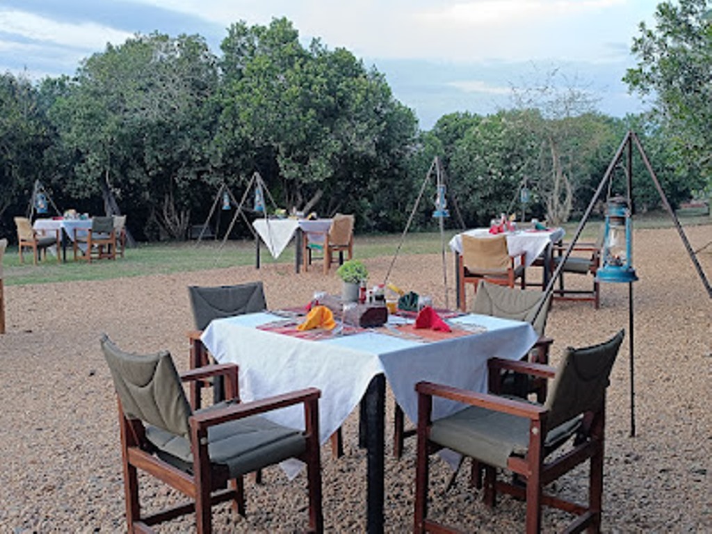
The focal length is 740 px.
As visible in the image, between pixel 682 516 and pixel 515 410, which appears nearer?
pixel 515 410

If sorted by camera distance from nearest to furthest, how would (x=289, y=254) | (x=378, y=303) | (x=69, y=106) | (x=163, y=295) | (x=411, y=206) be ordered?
1. (x=378, y=303)
2. (x=163, y=295)
3. (x=289, y=254)
4. (x=69, y=106)
5. (x=411, y=206)

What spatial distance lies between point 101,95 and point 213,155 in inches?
121

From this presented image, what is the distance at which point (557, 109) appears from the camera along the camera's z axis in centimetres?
2211

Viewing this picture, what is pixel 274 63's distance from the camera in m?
18.3

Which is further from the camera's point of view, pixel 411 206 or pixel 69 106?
pixel 411 206

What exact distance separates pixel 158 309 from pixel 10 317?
1.50 metres

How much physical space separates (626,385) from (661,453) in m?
1.23

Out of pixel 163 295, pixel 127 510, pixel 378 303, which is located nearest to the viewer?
pixel 127 510

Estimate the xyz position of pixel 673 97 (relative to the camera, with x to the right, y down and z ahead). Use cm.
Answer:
(343, -183, 796)

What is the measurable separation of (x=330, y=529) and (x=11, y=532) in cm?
125

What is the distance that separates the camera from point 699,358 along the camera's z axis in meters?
5.49

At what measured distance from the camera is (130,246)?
59.4 ft

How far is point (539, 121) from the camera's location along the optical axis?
2220 cm

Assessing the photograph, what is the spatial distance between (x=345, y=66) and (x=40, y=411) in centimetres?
1584

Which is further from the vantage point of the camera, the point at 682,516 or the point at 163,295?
the point at 163,295

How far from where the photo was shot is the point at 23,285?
10.2m

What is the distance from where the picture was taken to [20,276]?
1152 cm

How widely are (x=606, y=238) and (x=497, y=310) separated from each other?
669 mm

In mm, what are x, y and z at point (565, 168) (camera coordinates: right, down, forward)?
(6472, -3038, 22750)

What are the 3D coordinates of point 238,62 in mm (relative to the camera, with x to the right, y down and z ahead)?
(-3076, -5345, 19234)

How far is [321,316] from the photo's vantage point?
124 inches

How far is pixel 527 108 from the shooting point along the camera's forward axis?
73.5 feet
